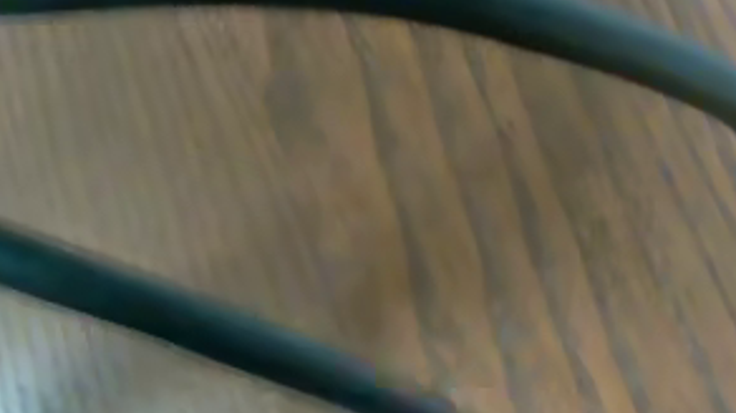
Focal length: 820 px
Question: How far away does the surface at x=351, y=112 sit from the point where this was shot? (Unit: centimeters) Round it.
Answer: 19

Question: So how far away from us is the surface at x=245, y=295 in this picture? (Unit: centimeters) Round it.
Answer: 17

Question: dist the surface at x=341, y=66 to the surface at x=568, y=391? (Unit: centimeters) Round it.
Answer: 9

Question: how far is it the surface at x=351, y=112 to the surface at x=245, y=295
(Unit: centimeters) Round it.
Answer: 5

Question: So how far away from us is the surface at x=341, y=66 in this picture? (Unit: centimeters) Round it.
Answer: 19

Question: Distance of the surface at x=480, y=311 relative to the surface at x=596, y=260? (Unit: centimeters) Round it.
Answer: 3

